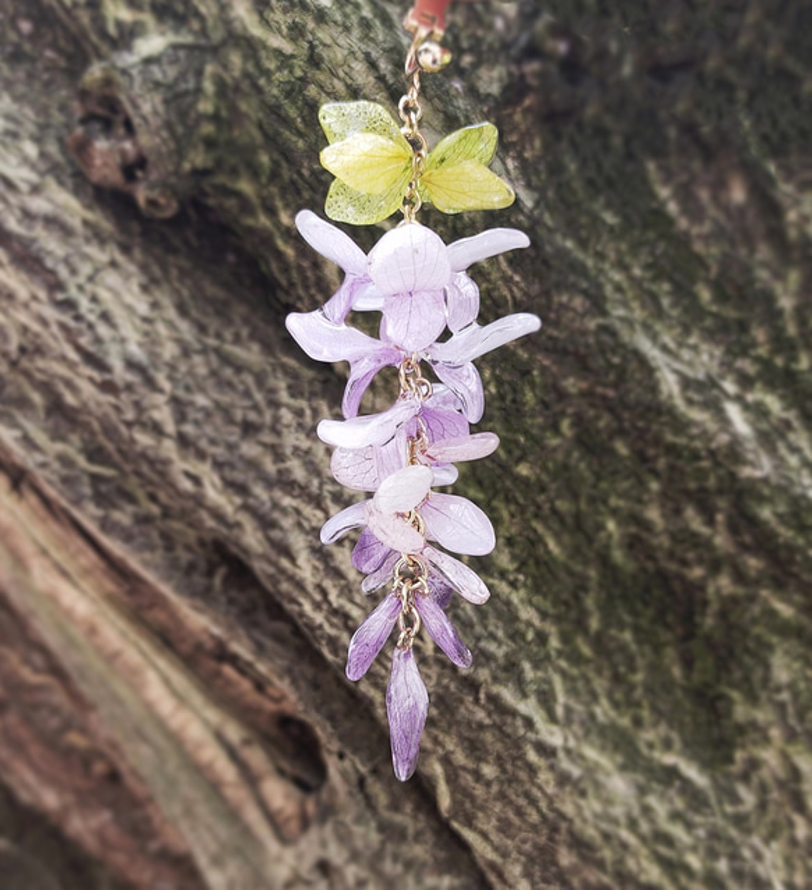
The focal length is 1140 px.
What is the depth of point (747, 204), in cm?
16.7
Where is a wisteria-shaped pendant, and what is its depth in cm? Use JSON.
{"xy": [421, 401], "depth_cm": 12.9}
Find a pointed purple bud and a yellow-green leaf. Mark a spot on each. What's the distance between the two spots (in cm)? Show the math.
Pointed purple bud: at (406, 712), depth ~ 12.9 cm
Yellow-green leaf: at (465, 188), depth ~ 12.7 cm
Gap in the image plane ~ 6.0 cm
Depth gap = 12.9 - 12.7 = 0.2 cm
Distance = sqrt(gap in the image plane**2 + depth gap**2) = sqrt(6.0**2 + 0.2**2) = 6.0 cm
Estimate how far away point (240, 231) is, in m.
0.16
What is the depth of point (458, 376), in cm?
13.0
